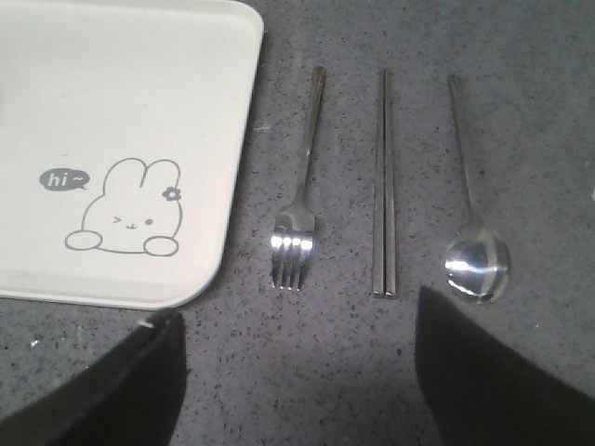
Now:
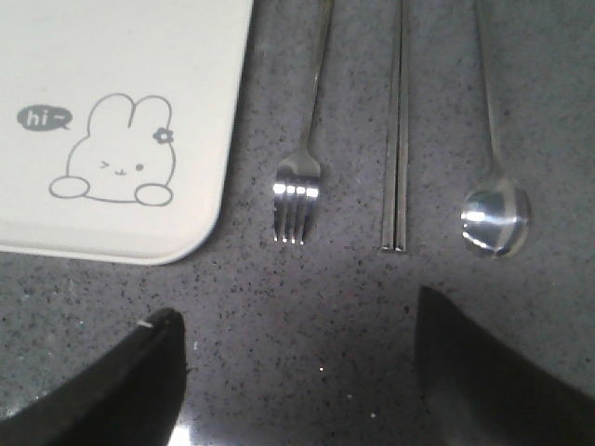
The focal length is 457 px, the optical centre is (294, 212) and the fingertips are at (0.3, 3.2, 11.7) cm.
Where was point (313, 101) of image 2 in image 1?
[307, 162]
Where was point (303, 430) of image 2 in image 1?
out of view
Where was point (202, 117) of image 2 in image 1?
[207, 177]
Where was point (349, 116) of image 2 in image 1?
[339, 176]
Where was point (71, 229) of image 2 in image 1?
[82, 278]
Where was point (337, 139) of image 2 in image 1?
[330, 196]
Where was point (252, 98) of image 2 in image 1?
[253, 160]
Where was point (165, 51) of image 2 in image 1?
[176, 122]
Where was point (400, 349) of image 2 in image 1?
[394, 391]
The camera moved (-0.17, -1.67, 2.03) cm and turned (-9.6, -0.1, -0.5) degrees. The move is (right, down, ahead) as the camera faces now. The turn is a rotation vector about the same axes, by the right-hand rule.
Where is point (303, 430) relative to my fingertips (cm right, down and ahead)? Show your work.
Match in image 1: out of view, so can't triangulate
Depth by eye ≈ 21.6 cm
Right of the camera = (x - centre x) * depth / focal length = (303 - 294) * 21.6 / 457 = 0.4 cm
Down from the camera = (y - centre y) * depth / focal length = (430 - 212) * 21.6 / 457 = 10.3 cm
Offset = (right, down, depth) - fingertips = (0.4, 10.3, 21.6) - (0.3, 3.2, 11.7) = (0.1, 7.1, 9.9) cm
Between the fingers? no
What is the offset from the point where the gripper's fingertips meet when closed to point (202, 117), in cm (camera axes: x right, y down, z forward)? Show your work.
Match in image 1: (207, 177)
Lens distortion: small
With the camera's turn undone = (207, 177) rotated by (9.6, 0.1, 0.5) degrees = (206, 97)
Parallax in y = 97 - 117 = -20 px
Pixels from centre = 97 - 212 = -115 px
Depth = (focal length * move down - pixels from centre * move ahead) / parallax = (457 * (-1.67) - (-115) * 2.03) / (-20) = (-763.19 - (-233.45)) / (-20) = -529.74 / (-20) = 26.5 cm
Right of the camera = (x - centre x) * depth / focal length = (202 - 294) * 26.5 / 457 = -5.3 cm
Down from the camera = (y - centre y) * depth / focal length = (117 - 212) * 26.5 / 457 = -5.5 cm
Offset = (right, down, depth) - fingertips = (-5.3, -5.5, 26.5) - (0.3, 3.2, 11.7) = (-5.6, -8.7, 14.8) cm
Between the fingers? no
